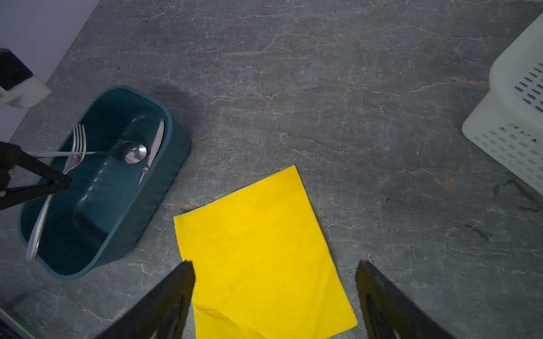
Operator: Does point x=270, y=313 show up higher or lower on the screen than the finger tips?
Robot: Lower.
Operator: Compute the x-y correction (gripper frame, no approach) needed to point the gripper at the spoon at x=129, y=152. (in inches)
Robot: 10.2 left, 2.0 down
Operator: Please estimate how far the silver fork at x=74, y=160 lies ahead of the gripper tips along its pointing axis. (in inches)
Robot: 7.3
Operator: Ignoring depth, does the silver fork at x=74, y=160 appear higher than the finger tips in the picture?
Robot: Yes.
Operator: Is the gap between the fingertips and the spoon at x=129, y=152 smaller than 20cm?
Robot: No.
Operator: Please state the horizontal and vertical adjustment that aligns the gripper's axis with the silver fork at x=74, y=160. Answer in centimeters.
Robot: 28.1 left, 3.2 down
